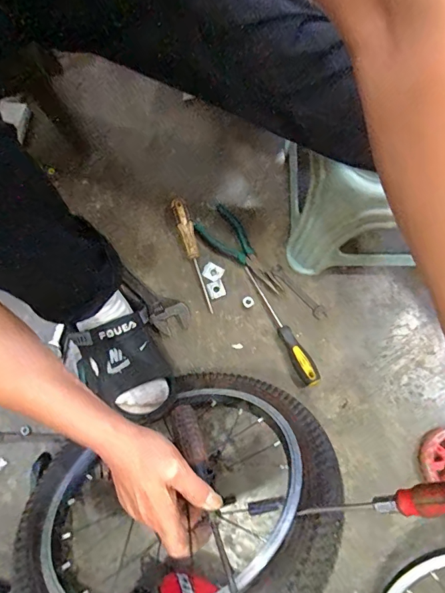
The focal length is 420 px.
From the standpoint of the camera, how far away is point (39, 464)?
60.4 centimetres

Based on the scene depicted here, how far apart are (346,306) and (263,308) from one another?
141 mm

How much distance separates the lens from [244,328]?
2.301ft

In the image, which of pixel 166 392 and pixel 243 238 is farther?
pixel 243 238

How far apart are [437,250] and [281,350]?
0.472 m

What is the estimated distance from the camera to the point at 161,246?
0.740 metres

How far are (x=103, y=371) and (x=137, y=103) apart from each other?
51.9cm

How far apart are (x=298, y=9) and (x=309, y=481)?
0.525 meters

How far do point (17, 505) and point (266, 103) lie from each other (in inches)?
27.00

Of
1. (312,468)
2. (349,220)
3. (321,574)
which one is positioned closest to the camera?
(321,574)

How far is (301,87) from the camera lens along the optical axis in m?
0.493

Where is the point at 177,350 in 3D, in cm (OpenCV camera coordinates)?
(-7.5, 8.9, 68.9)

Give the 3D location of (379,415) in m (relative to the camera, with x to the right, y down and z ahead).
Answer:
(0.252, 0.192, 0.668)

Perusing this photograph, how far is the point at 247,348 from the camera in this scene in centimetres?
69.4

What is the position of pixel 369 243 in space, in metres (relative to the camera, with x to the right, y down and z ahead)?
(0.264, -0.095, 0.746)

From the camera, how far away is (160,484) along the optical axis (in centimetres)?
39.7

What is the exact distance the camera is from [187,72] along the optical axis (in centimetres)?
52.8

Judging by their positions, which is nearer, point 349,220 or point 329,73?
point 329,73

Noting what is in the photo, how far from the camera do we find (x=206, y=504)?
1.360ft

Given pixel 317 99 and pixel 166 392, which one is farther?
pixel 166 392

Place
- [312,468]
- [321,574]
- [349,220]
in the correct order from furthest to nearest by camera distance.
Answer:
[349,220] → [312,468] → [321,574]

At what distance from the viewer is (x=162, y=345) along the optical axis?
68.8 centimetres
